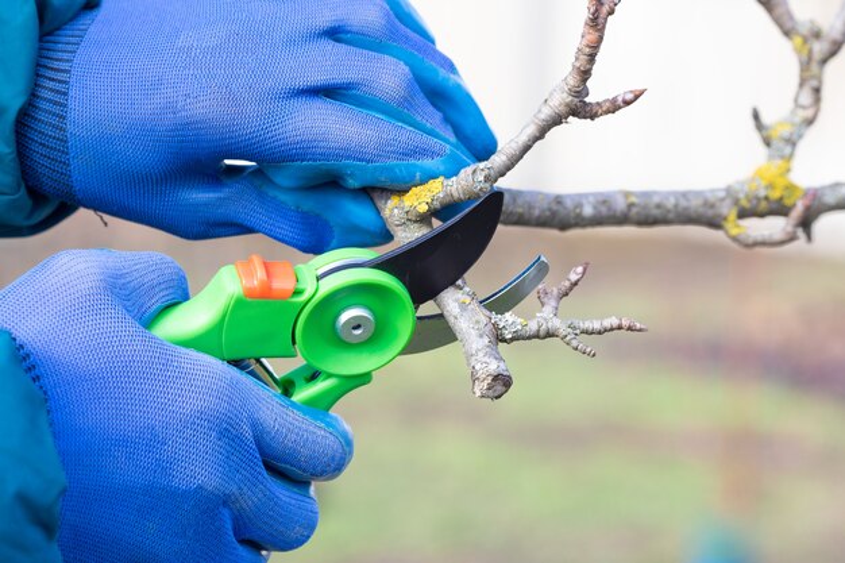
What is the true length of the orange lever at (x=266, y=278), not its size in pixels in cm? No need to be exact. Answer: 2cm
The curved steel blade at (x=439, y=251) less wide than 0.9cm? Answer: No
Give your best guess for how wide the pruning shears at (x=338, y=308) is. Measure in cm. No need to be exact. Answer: 5cm
